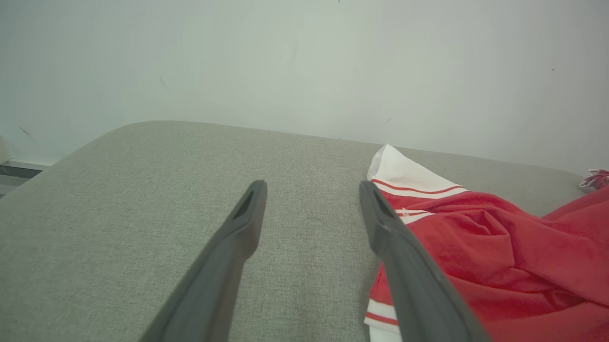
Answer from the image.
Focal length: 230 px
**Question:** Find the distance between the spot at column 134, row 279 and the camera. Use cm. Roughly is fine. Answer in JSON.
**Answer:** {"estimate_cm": 18}

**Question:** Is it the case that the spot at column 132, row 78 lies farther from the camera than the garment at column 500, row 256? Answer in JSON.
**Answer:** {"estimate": true}

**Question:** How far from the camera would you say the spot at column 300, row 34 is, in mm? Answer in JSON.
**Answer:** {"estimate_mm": 519}

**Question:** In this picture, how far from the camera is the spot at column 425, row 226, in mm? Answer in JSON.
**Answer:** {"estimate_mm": 193}

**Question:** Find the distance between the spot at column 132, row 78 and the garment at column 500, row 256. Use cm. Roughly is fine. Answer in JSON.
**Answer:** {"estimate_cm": 77}

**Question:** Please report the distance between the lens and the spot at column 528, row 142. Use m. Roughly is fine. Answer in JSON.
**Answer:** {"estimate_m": 0.64}

